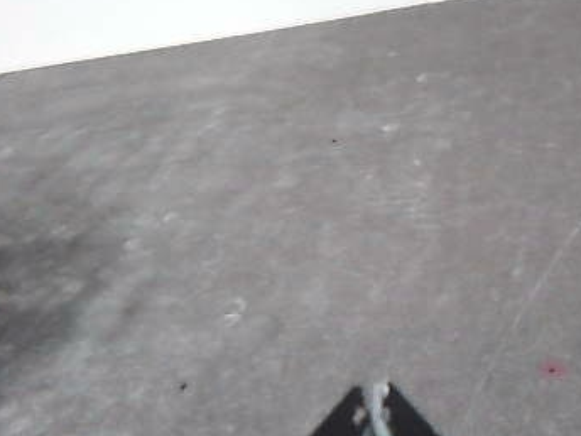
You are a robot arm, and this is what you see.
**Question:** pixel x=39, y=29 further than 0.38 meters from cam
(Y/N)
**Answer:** Y

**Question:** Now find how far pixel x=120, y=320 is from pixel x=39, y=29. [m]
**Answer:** Roughly 0.560 meters in a straight line.

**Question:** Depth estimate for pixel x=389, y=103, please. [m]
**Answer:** It's about 0.555 meters away.

